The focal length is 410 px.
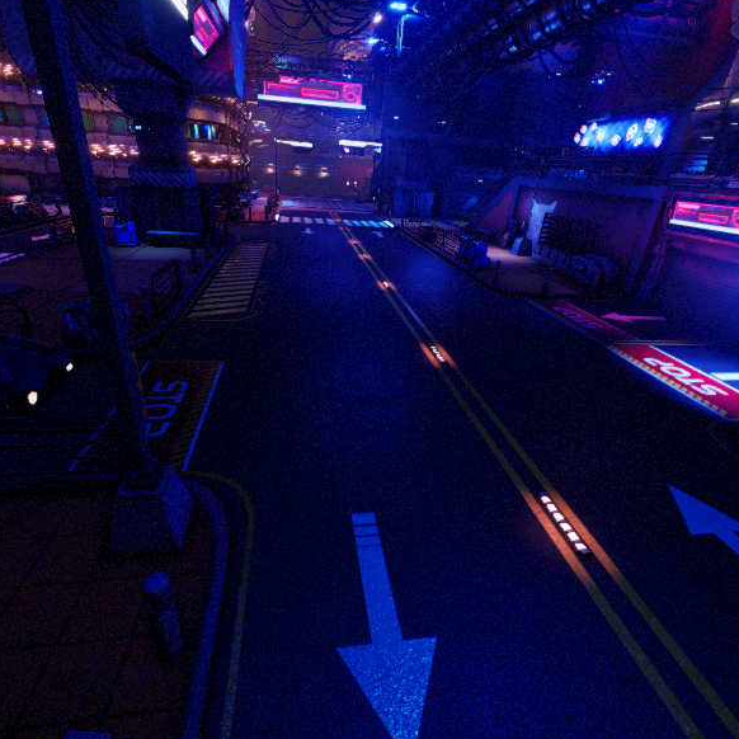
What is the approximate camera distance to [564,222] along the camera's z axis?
23.2 metres

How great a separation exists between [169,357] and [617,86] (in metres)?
46.0

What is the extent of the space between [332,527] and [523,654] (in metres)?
2.77

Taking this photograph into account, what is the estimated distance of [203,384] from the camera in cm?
926

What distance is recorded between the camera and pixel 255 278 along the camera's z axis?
699 inches

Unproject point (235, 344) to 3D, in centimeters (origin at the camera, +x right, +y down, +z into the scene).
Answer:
(-378, -70, 1134)

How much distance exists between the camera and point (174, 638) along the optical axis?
3.89 meters

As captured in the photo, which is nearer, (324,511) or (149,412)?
(324,511)

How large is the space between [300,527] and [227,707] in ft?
7.32

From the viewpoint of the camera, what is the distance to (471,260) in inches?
876

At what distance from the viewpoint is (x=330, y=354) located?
1123cm

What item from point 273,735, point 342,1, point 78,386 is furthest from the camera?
point 342,1

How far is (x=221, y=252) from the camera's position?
21220 millimetres

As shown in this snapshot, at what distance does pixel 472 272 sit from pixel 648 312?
26.1 ft

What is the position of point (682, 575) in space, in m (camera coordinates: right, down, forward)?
(4.29, 2.83, 5.67)

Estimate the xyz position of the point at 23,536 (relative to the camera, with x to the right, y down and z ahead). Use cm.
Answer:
(-442, 213, 510)

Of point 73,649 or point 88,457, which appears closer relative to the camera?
point 73,649

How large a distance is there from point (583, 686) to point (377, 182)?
218 feet

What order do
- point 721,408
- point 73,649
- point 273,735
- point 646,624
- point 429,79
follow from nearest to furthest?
point 273,735 → point 73,649 → point 646,624 → point 721,408 → point 429,79

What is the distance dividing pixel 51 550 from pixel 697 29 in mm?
44653

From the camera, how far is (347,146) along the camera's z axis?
43.5 meters

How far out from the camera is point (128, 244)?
67.6ft

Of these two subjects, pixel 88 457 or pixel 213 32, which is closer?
pixel 88 457
